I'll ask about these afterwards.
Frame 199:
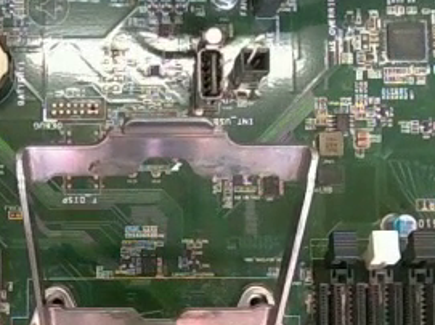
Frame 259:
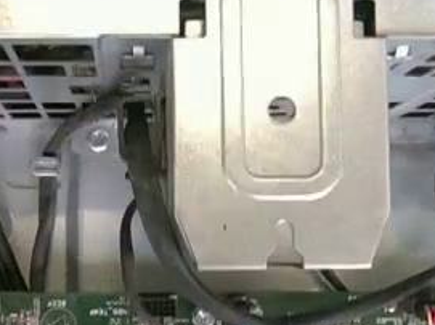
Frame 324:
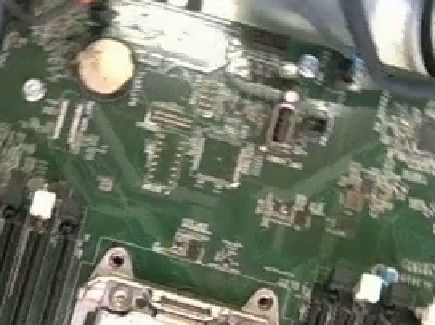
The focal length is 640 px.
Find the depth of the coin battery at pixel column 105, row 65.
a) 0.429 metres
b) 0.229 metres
b)
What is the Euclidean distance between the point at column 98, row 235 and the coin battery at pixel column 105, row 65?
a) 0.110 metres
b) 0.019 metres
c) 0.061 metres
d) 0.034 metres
c)
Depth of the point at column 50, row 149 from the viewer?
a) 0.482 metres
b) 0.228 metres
b)
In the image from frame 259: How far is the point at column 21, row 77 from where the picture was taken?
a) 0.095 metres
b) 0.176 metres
b)
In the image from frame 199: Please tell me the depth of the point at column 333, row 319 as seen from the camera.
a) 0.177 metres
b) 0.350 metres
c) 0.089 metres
a)
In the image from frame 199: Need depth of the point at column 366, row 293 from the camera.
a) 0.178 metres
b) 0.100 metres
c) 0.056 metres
a)
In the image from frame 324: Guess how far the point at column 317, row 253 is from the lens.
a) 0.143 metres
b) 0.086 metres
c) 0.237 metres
c)
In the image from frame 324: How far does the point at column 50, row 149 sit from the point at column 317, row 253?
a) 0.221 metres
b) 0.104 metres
b)
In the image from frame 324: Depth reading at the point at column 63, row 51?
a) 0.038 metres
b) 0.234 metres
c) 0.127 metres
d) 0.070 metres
b)
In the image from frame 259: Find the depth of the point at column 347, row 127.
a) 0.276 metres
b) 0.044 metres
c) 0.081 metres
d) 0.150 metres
d)
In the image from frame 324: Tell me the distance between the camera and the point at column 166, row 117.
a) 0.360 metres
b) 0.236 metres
b)
